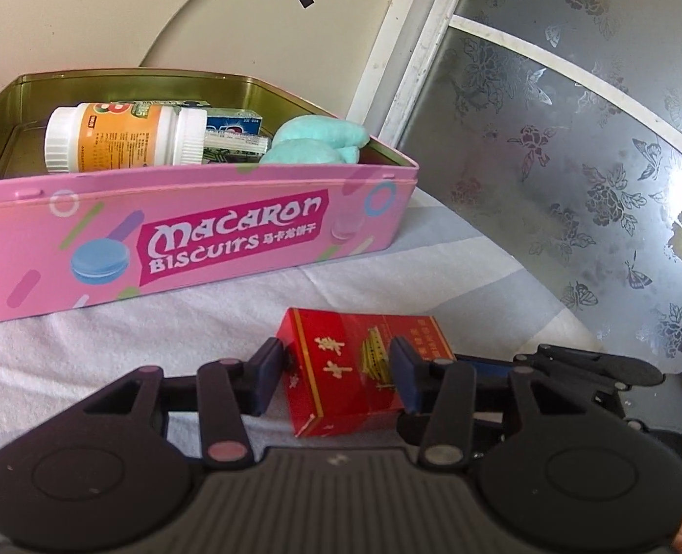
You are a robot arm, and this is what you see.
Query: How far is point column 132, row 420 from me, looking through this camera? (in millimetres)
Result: roughly 64 millimetres
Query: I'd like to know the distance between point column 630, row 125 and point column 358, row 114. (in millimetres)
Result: roughly 439 millimetres
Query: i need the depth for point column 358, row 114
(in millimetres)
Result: roughly 587 millimetres
